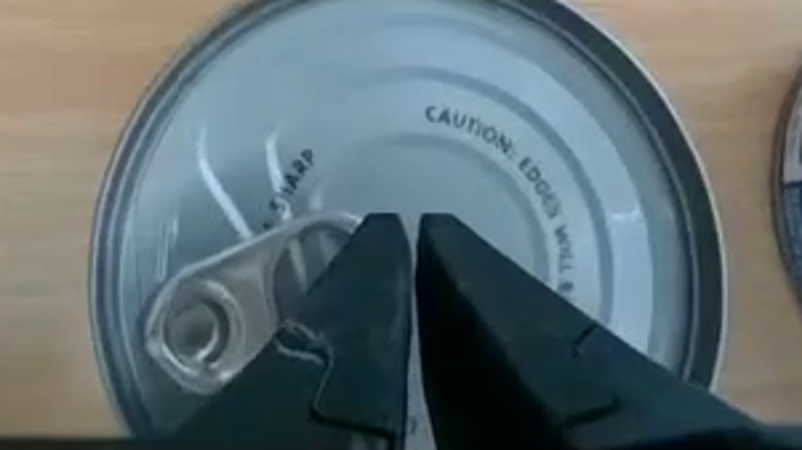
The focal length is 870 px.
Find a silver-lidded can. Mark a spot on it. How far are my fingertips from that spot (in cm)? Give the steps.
Where the fingertips would meet: at (429, 258), depth ~ 10.9 cm
Silver-lidded can: at (406, 89), depth ~ 12.2 cm
Ahead = object depth - fingertip depth = 12.2 - 10.9 = 1.3 cm
Right of the fingertips ~ -0.2 cm
Down from the fingertips ~ -2.1 cm
Straight-line distance = sqrt(ahead**2 + right**2 + down**2) = sqrt(1.3**2 + (-0.2)**2 + (-2.1)**2) = 2.5 cm
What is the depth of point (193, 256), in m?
0.115
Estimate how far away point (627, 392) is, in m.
0.064
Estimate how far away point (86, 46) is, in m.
0.146
